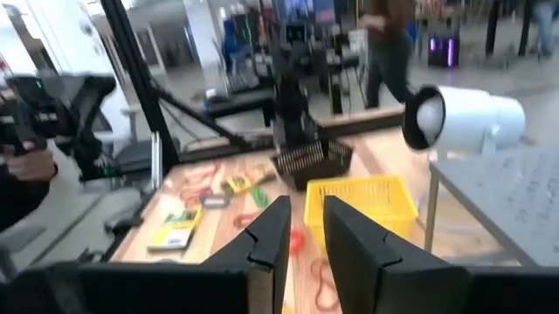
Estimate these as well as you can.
Q1. I want to know how far the surface at x=437, y=24 is from the surface at x=541, y=162. (in cm)
A1. 556.9 cm

Q2. What is the depth value of the surface at x=312, y=70 (cm)?
A2. 54.7 cm

Q3. Is the gap between the camera and the surface at x=472, y=249 smaller than 30 cm? (Y/N)
A3. N

Q4. Out of the surface at x=541, y=162 and the surface at x=502, y=76, which one is the farther away?
A4. the surface at x=502, y=76

Q5. What is the distance between the camera and the surface at x=383, y=257 (cm)?
A5. 6.1 cm

Q6. Estimate the true distance between the surface at x=383, y=257 and the surface at x=518, y=222. (in cm)
A6. 21.5 cm

Q7. Using depth, how far is the surface at x=312, y=70 from the surface at x=502, y=76 (cm)?
A7. 434.5 cm

Q8. Is the surface at x=437, y=24 nearer to the point the photo was taken from than the surface at x=518, y=222? (Y/N)
A8. N

